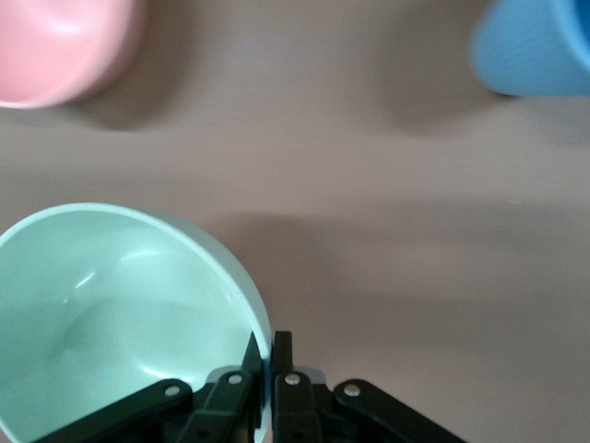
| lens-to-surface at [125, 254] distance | 17 cm. |
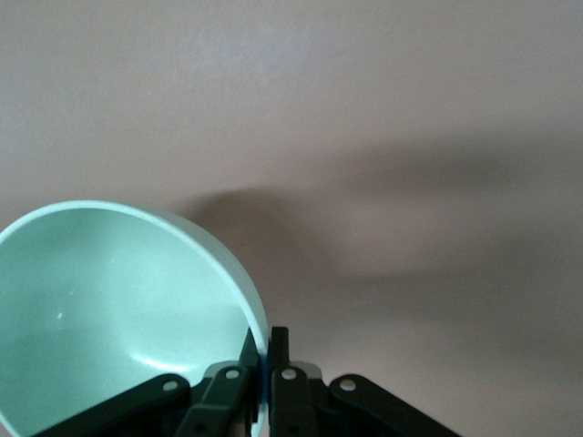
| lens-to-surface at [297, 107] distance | 20 cm. |
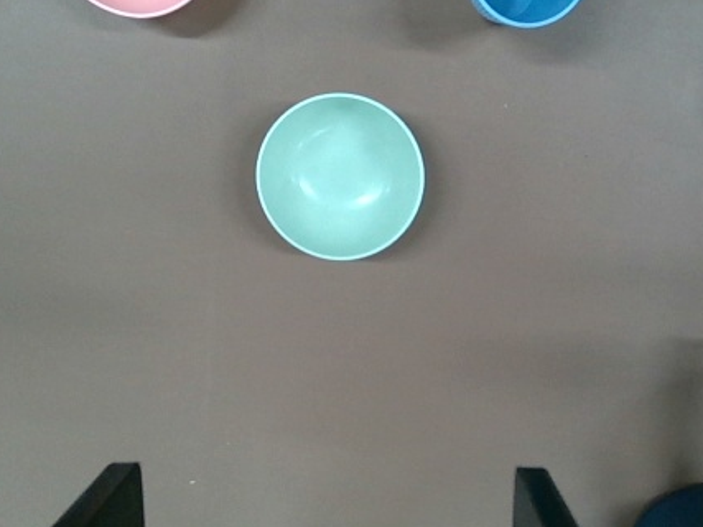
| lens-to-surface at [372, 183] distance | 55 cm. |
